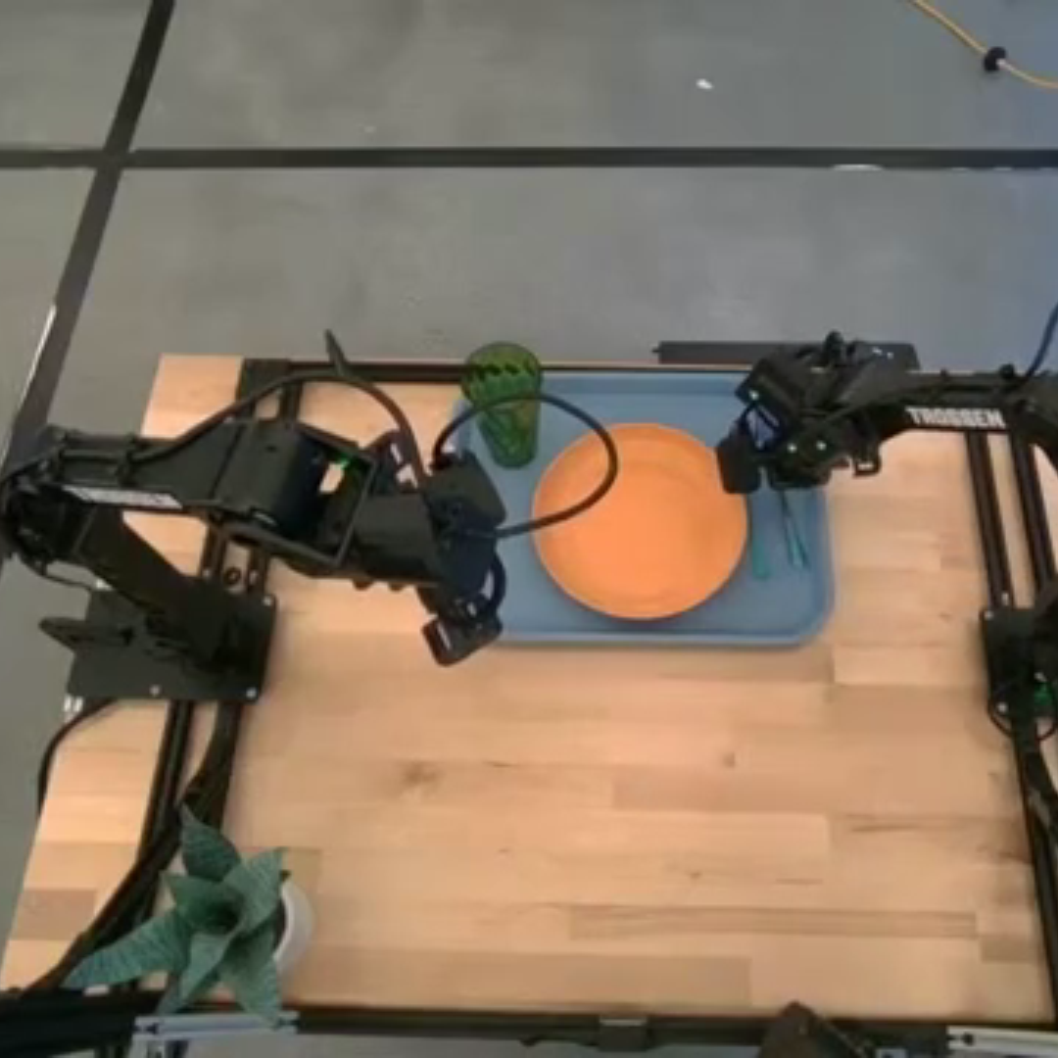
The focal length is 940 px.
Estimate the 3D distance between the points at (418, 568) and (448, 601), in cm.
12.6
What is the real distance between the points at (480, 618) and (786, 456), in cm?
48.1
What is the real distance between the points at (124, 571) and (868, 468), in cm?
75.5
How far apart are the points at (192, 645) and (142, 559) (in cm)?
13.2
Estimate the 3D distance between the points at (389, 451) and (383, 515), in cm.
16.1
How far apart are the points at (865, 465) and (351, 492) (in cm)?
65.8
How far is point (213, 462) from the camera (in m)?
0.552
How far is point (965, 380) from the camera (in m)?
0.804
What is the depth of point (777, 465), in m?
1.059
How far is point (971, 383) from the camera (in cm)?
79.7
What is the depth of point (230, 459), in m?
0.546
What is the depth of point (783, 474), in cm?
105.0
